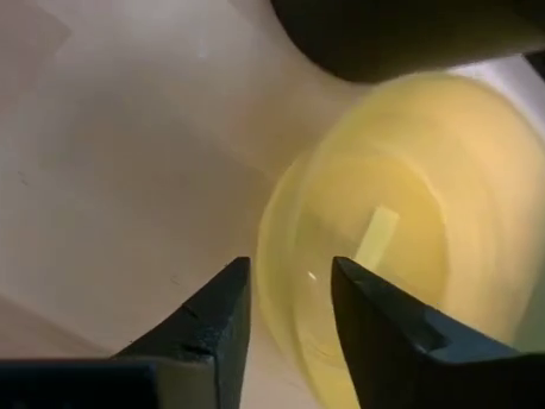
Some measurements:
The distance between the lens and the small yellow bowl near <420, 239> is 7 inches.
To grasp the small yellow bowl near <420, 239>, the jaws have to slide right.
